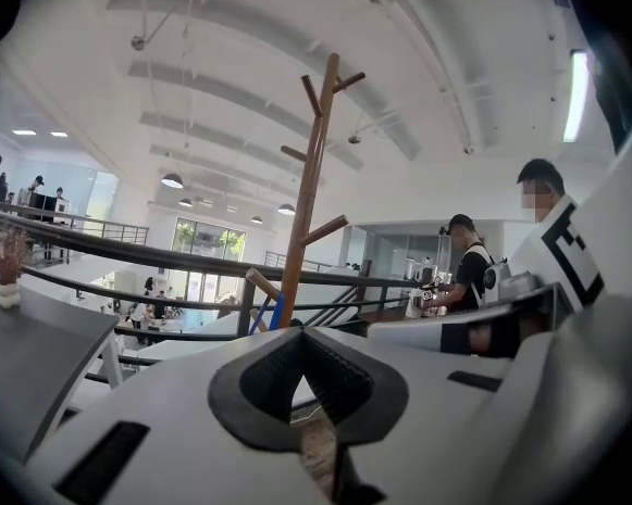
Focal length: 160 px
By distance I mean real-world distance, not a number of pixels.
The spot at pixel <213, 117> and the spot at pixel <404, 198>: distance?
Answer:
Roughly 4.40 metres in a straight line.
At which pixel can you see a rack, and how far away, in m?
Answer:
<308, 203>, 0.29 metres
Distance from the spot at pixel <234, 167> to the spot at pixel <301, 155>?
Answer:
~5.01 metres
